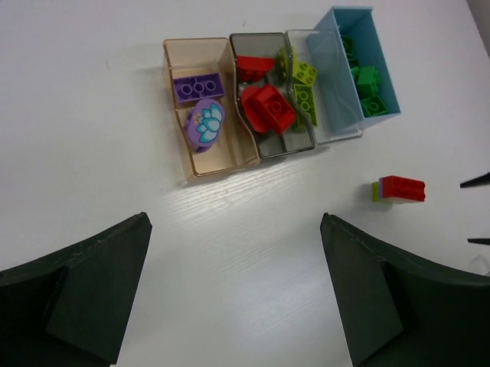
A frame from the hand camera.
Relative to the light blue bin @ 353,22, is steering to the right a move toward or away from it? Toward.
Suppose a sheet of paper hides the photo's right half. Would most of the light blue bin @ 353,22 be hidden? Yes.
